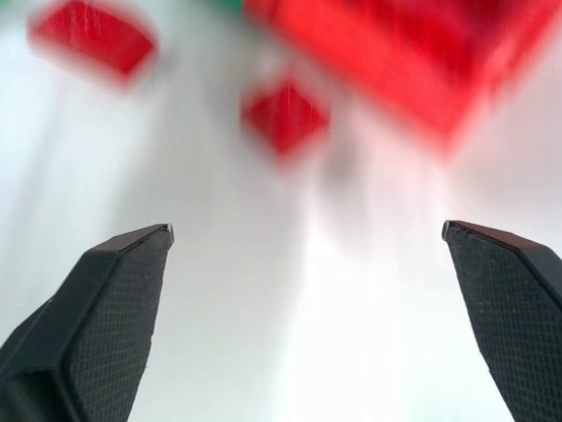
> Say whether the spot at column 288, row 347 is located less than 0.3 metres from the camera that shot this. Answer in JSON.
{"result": true}
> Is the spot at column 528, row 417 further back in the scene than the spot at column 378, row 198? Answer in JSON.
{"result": false}
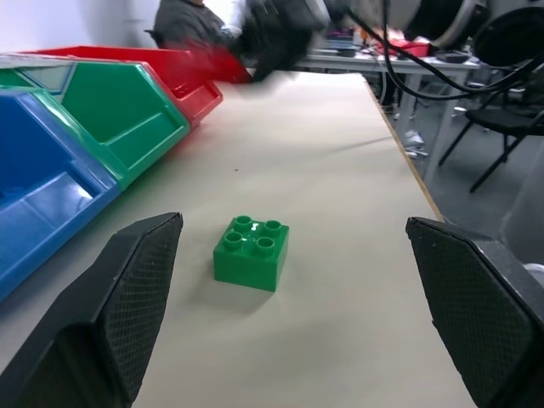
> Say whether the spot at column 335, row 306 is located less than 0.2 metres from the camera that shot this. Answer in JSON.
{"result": true}
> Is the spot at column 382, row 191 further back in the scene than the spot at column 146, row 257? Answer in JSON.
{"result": true}
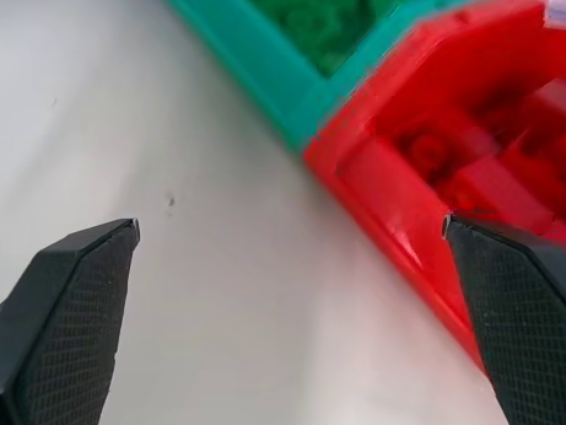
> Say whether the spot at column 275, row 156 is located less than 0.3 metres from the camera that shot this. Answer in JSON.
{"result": true}
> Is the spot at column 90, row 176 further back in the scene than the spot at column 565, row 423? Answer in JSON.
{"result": true}
